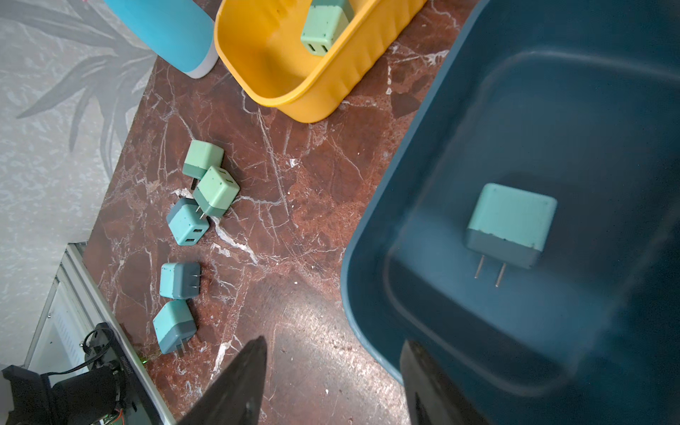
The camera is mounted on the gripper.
Destination is the blue box @ (180,275). Moving the teal plug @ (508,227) there: closer to the camera or farther from the camera? Format: JSON Answer: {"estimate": "farther"}
Using the wrist camera's axes, express the position of the teal plug @ (508,227) relative to the dark blue bin @ (549,112) as left/right, up/down and forward/back distances. Give it in m. A rough figure will do. Count right and down and forward as positive. Format: JSON Answer: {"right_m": -0.04, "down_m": 0.08, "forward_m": -0.02}
Should the blue box @ (180,275) go left or right if it is to be horizontally centred in this photo? Format: JSON Answer: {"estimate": "right"}
Is the blue box @ (180,275) wider than 0.08 m across? Format: JSON Answer: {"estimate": false}
If someone slid the dark blue bin @ (549,112) over to the blue box @ (180,275), would it travel up or down in the frame? Format: JSON Answer: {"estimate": "down"}
